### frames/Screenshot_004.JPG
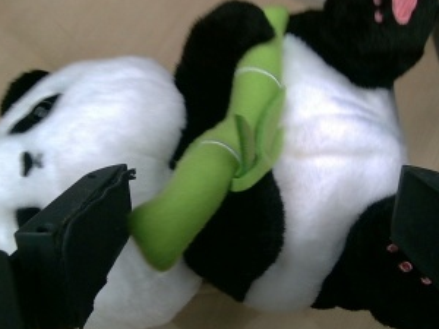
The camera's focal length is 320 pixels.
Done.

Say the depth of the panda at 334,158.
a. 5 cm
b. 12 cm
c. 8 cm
b
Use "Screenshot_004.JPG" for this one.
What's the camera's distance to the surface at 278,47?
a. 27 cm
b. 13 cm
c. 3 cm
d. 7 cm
b
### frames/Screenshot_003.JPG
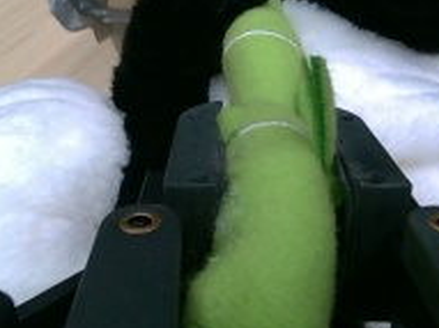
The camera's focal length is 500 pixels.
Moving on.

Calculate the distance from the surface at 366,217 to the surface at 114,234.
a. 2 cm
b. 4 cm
b
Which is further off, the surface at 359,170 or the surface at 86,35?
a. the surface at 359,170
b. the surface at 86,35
b
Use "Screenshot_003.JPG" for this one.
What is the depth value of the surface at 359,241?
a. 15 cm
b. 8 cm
b
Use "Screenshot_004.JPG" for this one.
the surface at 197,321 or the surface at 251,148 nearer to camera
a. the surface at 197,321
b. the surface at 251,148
b
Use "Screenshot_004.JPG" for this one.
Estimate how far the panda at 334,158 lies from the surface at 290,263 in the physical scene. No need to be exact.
4 cm
